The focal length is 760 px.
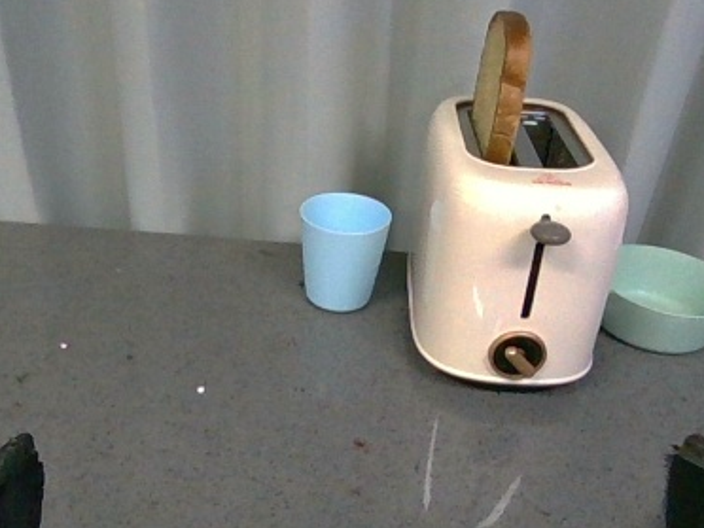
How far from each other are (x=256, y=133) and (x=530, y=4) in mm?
267

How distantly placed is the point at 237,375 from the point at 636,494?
0.28 m

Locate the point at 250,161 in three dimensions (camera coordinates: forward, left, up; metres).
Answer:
(0.743, 0.100, 0.100)

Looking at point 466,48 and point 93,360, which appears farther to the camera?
point 466,48

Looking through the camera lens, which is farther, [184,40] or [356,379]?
[184,40]

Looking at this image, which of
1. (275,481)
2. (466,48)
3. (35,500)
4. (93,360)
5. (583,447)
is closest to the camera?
(35,500)

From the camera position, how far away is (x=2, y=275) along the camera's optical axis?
2.195 ft

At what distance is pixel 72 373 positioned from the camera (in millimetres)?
549

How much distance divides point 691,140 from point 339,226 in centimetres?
33.2

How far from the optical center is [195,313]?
2.081 ft

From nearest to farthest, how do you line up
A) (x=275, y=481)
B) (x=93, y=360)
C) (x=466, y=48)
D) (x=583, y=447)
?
(x=275, y=481), (x=583, y=447), (x=93, y=360), (x=466, y=48)

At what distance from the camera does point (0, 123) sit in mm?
714

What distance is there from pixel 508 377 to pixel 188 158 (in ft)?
1.24

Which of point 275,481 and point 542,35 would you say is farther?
point 542,35

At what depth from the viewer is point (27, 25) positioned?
68.2 cm

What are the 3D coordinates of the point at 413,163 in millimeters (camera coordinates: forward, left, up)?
(727, -57, 94)

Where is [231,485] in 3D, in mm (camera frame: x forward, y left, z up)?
(462, 75, -139)

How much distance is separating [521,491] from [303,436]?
144mm

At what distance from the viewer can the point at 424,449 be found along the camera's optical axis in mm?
505

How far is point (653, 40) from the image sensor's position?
0.65 m

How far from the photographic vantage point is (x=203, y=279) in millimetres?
684

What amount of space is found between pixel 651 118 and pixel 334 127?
27.6 cm

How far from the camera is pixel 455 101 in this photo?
0.65 metres
